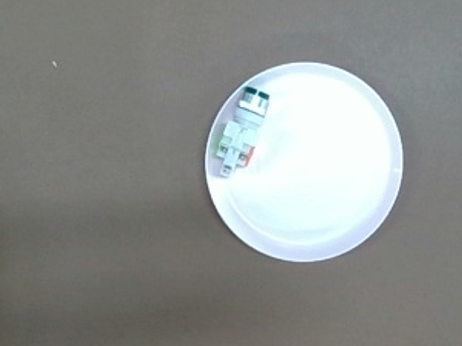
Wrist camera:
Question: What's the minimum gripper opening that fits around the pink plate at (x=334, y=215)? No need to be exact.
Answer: approximately 186 mm

